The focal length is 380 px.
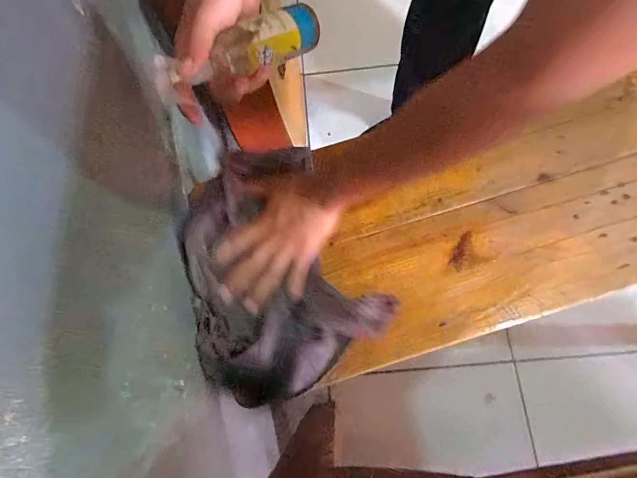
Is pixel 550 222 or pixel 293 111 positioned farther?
pixel 293 111

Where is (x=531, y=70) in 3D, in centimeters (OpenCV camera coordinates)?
(15.7, -12.4, 28.1)

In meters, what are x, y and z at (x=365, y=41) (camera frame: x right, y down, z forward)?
(0.165, -0.693, 1.341)

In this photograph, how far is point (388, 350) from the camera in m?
0.440

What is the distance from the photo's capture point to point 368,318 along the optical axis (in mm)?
455

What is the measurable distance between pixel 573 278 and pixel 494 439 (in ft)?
1.546

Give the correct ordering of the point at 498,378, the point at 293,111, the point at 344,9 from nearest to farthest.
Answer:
1. the point at 498,378
2. the point at 293,111
3. the point at 344,9

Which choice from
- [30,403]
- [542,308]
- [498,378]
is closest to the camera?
[30,403]

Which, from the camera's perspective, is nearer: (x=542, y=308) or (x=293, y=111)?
(x=542, y=308)

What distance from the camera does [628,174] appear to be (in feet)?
1.648

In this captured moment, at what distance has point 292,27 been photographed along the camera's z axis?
0.392 metres

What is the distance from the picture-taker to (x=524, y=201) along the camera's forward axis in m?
0.503

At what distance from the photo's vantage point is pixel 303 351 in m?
0.433

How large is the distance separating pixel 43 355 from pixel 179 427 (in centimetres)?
16.6

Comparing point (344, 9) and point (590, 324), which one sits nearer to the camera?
point (590, 324)

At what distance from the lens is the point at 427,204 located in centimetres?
50.5

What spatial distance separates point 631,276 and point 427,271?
0.240 m

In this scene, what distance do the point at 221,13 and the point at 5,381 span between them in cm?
32.3

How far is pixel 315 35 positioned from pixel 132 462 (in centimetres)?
42.3

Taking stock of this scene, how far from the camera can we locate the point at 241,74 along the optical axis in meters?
0.369

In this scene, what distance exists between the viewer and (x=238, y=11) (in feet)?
1.176

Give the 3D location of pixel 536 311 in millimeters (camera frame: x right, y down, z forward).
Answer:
(260, 87, 456)

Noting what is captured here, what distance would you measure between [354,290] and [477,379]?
54.1 centimetres
